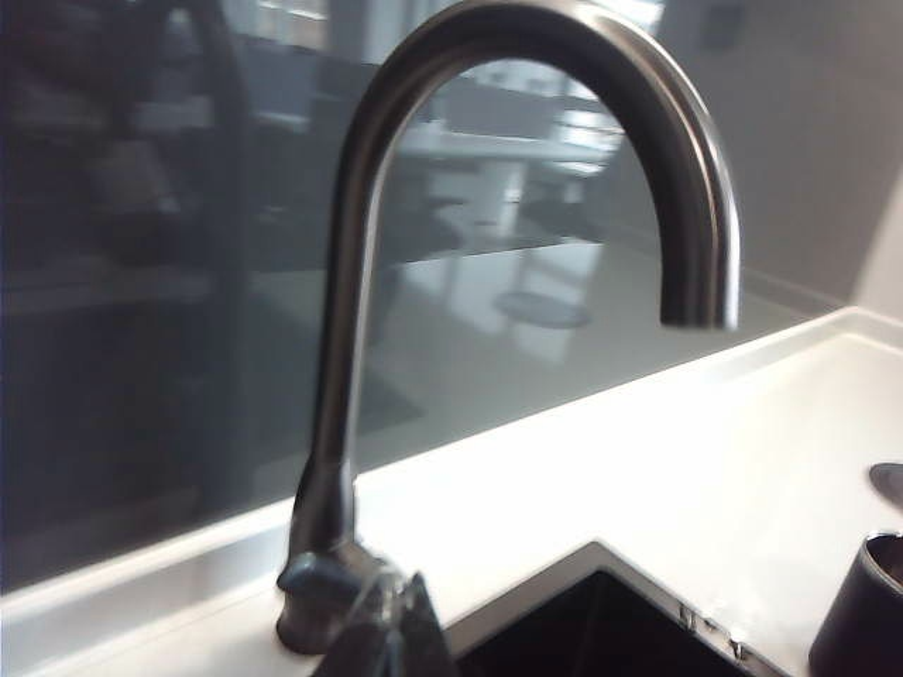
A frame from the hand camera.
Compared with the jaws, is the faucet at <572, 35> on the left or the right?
right

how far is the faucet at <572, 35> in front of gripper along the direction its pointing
16.9 cm

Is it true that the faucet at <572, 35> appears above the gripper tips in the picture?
yes

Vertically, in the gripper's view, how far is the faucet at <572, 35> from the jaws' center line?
up 6.4 cm

